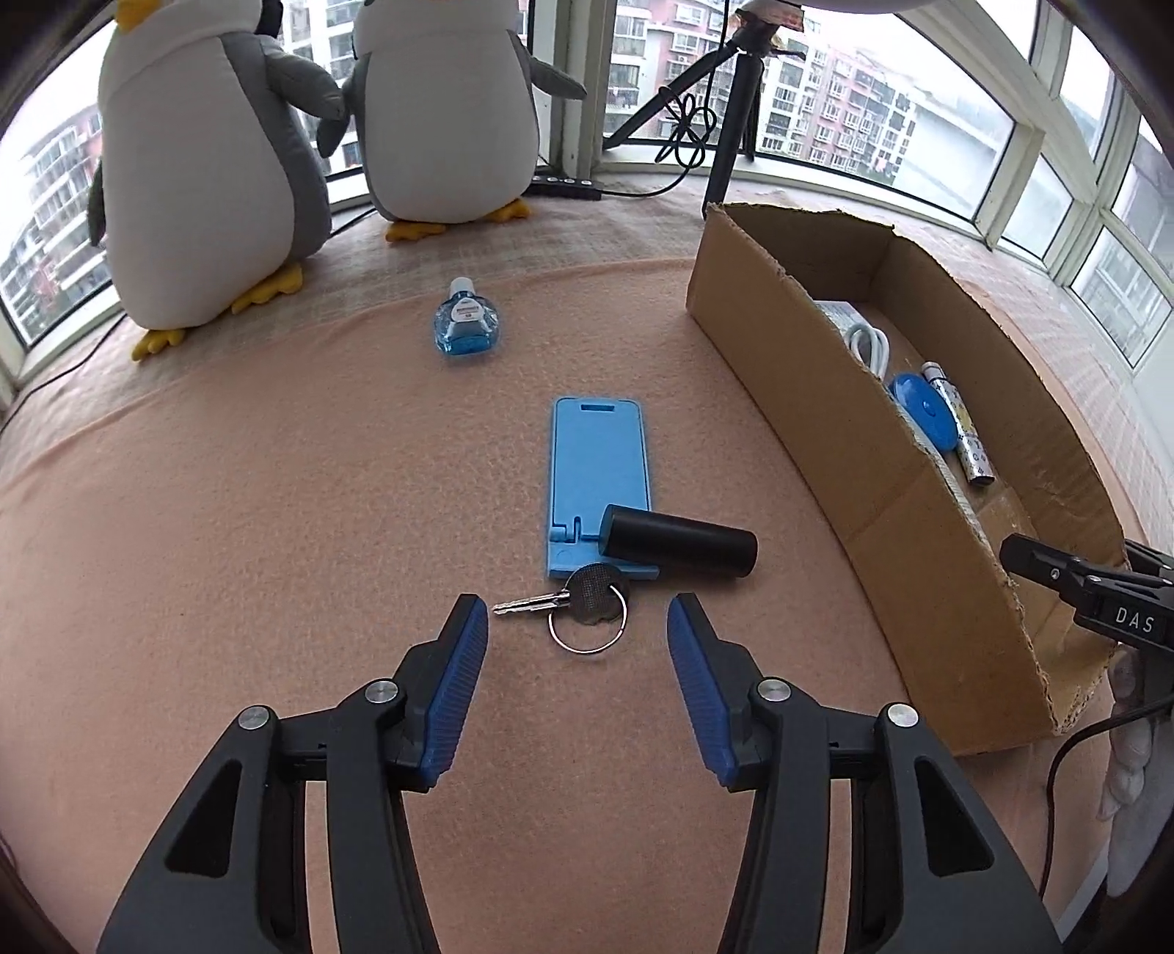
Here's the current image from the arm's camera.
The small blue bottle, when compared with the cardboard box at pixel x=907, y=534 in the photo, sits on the left.
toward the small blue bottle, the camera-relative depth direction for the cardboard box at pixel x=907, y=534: farther
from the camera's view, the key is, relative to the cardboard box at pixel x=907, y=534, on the left.
